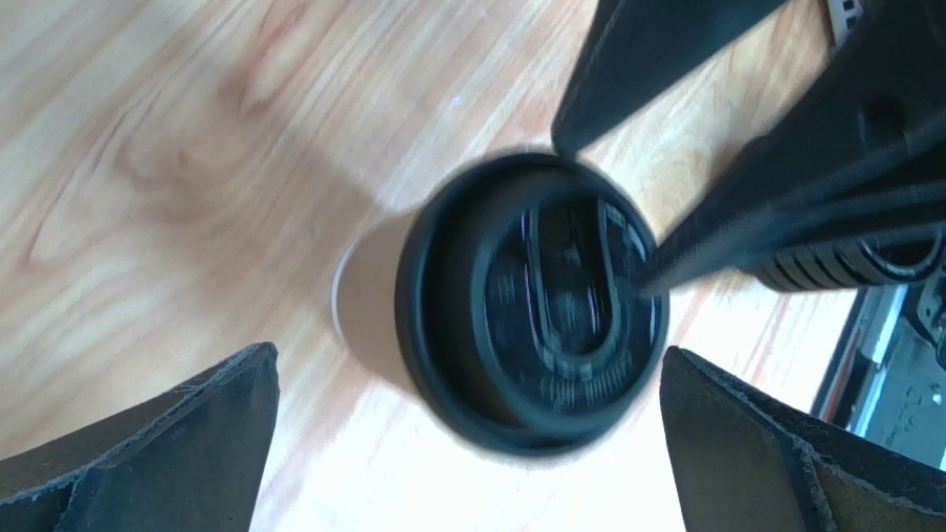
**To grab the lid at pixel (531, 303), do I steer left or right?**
right

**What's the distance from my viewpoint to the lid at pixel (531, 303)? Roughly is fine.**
17 centimetres

